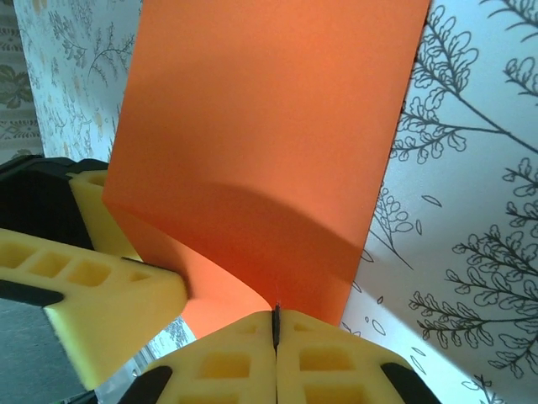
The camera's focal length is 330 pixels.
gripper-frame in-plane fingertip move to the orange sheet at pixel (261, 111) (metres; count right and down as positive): [-0.004, -0.054]
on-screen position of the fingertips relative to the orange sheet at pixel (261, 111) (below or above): below
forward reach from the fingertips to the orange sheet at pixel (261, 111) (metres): 0.033
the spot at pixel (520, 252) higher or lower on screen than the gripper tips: higher
